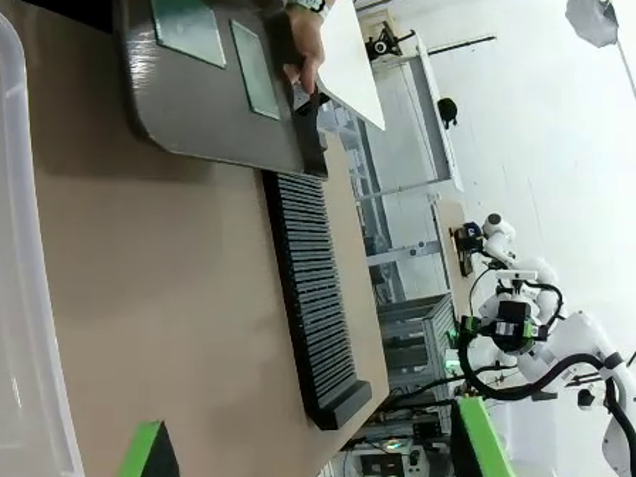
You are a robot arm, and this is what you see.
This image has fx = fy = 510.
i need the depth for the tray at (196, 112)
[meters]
Estimated at 0.508 m.
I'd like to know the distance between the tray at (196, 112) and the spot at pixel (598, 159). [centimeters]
It comes to 371.2 cm.
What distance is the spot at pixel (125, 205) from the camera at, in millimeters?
476 mm, roughly.
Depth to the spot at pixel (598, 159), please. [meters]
3.442 m.
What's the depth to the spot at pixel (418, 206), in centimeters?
Roughly 391.2 cm.
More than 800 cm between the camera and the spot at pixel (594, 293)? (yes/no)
no
